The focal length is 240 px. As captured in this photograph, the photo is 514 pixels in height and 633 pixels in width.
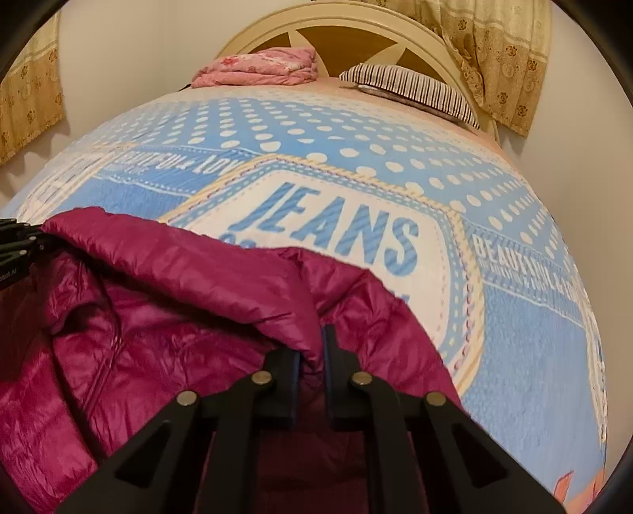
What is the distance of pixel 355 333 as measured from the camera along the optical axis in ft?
0.416

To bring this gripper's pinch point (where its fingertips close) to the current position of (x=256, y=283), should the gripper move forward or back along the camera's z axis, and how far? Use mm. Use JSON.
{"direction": "back", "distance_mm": 20}

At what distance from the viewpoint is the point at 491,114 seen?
2.602 feet

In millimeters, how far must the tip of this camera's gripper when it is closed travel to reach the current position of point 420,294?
91

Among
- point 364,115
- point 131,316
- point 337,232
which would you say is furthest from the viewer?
point 364,115

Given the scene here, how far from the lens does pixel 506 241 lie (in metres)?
0.245

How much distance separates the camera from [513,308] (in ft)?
0.582

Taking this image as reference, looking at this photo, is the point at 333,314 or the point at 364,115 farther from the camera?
the point at 364,115

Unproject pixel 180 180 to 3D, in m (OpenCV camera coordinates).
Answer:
(-0.153, -0.102, 0.242)

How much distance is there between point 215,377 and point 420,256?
0.181m

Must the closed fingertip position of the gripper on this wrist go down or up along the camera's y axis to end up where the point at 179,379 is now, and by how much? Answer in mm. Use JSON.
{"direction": "down", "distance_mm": 23}

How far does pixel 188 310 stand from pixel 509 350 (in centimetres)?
24.7

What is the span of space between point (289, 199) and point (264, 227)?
0.049 metres

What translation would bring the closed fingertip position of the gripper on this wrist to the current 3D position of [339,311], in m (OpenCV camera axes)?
(0.014, -0.013, 0.003)

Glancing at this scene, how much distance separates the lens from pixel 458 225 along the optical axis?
242 millimetres

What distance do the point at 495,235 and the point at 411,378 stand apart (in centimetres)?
25.4

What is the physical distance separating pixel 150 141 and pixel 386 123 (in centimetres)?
50.8

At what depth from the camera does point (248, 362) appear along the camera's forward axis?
0.113 meters

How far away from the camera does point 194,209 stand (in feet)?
0.671

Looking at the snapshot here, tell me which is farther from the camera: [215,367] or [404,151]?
[404,151]

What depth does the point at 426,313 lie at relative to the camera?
0.159 metres

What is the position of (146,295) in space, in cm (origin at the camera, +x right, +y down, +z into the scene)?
(-10.5, 1.7, 13.0)

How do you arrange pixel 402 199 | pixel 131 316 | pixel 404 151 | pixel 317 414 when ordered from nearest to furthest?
1. pixel 317 414
2. pixel 131 316
3. pixel 402 199
4. pixel 404 151

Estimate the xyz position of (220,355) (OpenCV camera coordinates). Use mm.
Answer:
(-47, 46, 116)

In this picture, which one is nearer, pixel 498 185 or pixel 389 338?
pixel 389 338

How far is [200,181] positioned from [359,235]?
0.183 metres

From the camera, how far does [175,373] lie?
4.28 inches
